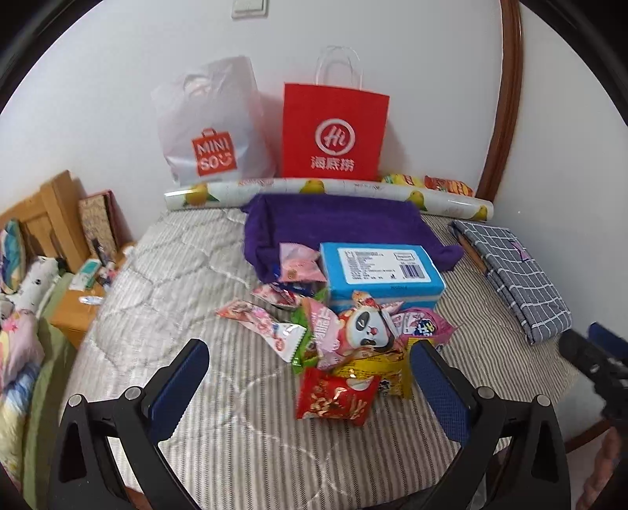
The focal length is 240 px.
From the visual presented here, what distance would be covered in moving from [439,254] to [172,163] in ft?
1.883

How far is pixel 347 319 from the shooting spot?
7.67 inches

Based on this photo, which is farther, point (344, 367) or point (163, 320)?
point (163, 320)

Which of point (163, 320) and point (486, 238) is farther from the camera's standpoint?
point (486, 238)

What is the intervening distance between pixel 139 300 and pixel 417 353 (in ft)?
1.163

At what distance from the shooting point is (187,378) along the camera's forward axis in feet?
0.270

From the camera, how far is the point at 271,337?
247mm

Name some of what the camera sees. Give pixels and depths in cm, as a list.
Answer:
- striped table [165,314]: 27.9 cm
- purple towel [338,223]: 46.9 cm
- red packet [336,396]: 19.2 cm
- blue box [381,270]: 28.7 cm

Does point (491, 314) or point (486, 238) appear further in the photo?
point (486, 238)

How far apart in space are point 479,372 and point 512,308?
17.3 centimetres

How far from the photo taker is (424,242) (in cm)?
42.4

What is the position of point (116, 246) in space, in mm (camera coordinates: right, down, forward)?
(-660, -89, 623)

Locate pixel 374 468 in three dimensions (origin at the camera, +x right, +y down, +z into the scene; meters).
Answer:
(0.060, 0.184, 0.165)

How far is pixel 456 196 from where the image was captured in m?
0.536

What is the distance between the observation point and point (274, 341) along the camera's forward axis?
0.244 m

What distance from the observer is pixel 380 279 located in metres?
0.274

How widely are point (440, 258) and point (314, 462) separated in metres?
0.349

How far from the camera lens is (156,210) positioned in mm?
634
